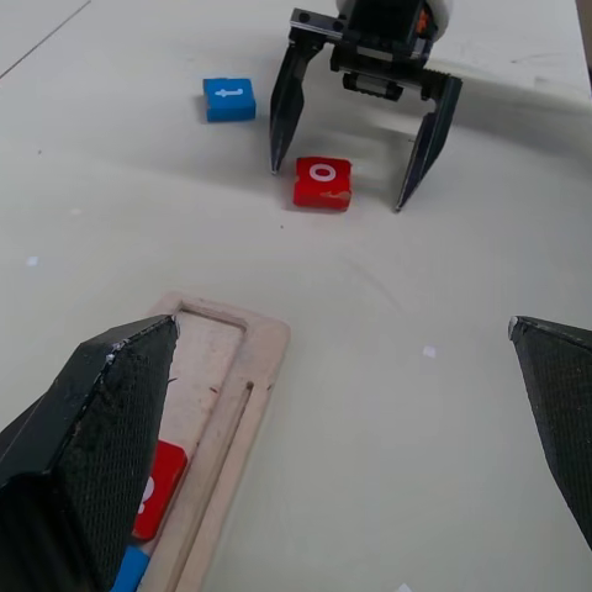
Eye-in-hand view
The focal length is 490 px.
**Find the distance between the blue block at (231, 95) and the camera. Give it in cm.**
28.8 cm

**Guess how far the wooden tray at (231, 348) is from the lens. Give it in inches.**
7.9 in

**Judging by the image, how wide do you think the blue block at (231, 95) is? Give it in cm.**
2.7 cm

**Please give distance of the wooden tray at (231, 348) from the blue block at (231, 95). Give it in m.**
0.168 m

